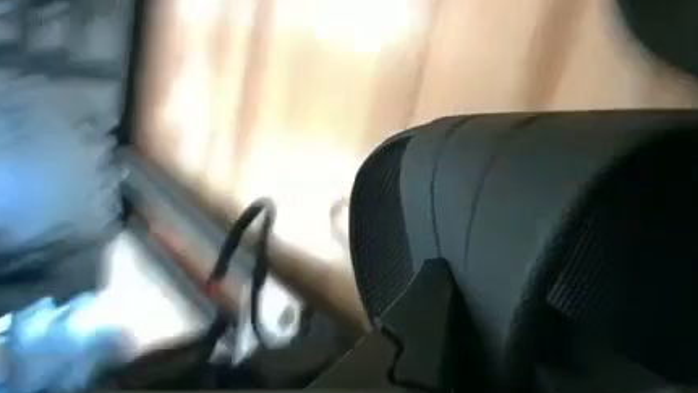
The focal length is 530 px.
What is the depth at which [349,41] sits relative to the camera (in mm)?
286

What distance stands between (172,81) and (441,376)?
0.419 metres

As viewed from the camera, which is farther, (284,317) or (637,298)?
(284,317)

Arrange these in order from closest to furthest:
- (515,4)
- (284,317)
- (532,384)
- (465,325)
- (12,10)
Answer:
(532,384)
(465,325)
(515,4)
(284,317)
(12,10)

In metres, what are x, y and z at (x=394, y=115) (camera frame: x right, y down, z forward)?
(0.024, -0.041, 0.267)

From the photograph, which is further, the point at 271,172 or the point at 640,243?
the point at 271,172

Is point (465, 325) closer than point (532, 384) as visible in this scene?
No

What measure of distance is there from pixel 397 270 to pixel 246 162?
0.820 ft

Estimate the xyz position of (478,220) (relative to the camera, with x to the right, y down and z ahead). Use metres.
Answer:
(0.022, 0.004, 0.088)

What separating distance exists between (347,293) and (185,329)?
0.673 ft

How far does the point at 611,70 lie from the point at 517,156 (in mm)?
126

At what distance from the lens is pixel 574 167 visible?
0.072m

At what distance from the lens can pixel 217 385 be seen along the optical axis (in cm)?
20.5

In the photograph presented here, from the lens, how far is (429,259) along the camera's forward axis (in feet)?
0.342

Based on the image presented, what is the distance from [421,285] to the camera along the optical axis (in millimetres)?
90

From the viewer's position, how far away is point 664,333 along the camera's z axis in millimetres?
105

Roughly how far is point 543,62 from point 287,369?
16.5cm

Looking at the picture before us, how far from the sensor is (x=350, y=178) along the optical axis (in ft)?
0.970

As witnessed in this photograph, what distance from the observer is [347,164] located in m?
0.296

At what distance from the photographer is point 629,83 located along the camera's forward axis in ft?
0.592

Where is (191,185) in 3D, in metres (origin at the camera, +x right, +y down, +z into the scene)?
(-0.122, -0.009, 0.428)

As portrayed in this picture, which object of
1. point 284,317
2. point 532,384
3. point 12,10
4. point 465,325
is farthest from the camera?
point 12,10

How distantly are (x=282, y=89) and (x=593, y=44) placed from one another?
0.197 m
